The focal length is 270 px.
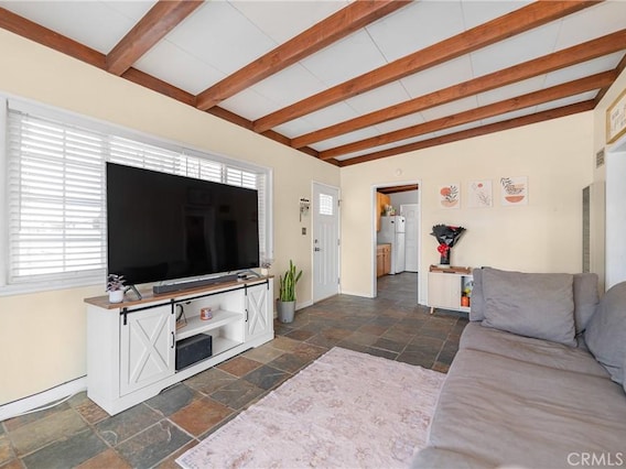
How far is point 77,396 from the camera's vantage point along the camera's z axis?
194cm

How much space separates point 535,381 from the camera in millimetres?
1434

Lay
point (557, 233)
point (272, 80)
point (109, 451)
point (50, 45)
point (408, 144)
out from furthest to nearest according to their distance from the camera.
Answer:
1. point (408, 144)
2. point (557, 233)
3. point (272, 80)
4. point (50, 45)
5. point (109, 451)

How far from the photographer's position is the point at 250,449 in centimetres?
148

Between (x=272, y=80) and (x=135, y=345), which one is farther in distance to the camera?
(x=272, y=80)

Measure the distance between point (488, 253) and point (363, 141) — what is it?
250 cm

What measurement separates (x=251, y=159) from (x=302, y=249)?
5.24 feet

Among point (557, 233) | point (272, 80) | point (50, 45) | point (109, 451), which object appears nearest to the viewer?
point (109, 451)

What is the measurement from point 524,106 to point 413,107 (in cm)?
129

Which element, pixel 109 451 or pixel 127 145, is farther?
pixel 127 145

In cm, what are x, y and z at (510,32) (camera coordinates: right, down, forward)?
(135, -139, 195)

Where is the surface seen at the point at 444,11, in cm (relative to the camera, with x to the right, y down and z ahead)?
(87, -149, 188)

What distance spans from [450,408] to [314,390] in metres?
1.14

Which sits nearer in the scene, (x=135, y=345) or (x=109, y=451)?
(x=109, y=451)

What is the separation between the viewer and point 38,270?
6.04 ft

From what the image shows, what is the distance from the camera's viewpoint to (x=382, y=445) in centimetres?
155

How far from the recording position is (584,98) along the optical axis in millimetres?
3381

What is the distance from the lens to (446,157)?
14.4 feet

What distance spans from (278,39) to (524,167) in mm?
3688

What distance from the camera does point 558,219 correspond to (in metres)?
3.74

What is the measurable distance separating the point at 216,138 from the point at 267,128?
69 centimetres

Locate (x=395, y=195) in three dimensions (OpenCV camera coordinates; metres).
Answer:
(2.57, -1.25, 8.85)

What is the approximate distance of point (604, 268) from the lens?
9.45 ft
